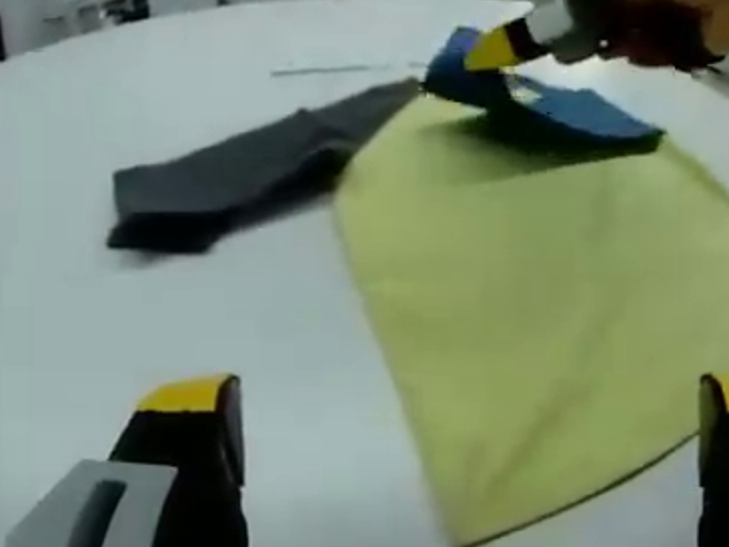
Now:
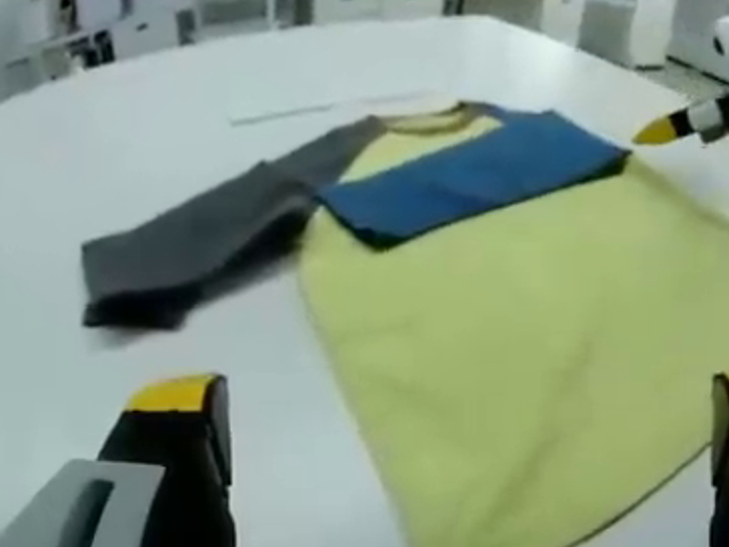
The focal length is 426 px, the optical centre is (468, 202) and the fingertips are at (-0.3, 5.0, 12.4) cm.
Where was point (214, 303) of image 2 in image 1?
[246, 231]
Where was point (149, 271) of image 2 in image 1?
[181, 198]
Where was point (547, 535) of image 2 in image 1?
[563, 486]
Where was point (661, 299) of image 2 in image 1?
[684, 271]
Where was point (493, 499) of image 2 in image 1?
[512, 446]
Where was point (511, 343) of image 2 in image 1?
[539, 295]
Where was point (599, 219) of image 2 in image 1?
[628, 193]
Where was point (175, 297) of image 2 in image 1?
[206, 224]
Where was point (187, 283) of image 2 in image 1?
[220, 210]
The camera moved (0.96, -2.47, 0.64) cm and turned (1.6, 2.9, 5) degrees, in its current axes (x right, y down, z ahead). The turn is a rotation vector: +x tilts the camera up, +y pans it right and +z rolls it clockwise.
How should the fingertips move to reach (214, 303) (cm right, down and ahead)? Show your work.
Match in image 1: (246, 231)
Lens distortion: too large to triangulate
Depth: about 23.3 cm
Right of the camera: about -16.3 cm
Down from the camera: about 6.5 cm
Offset = (right, down, depth) - fingertips = (-16.3, 6.5, 23.3) - (-0.3, 5.0, 12.4) = (-16.0, 1.5, 10.9) cm
Would closing now pinch that exact spot? no
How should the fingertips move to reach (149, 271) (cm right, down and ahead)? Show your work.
Match in image 1: (181, 198)
Lens distortion: too large to triangulate
Depth: about 23.2 cm
Right of the camera: about -22.3 cm
Down from the camera: about 4.8 cm
Offset = (right, down, depth) - fingertips = (-22.3, 4.8, 23.2) - (-0.3, 5.0, 12.4) = (-22.0, -0.2, 10.8) cm
Would closing now pinch that exact spot? no
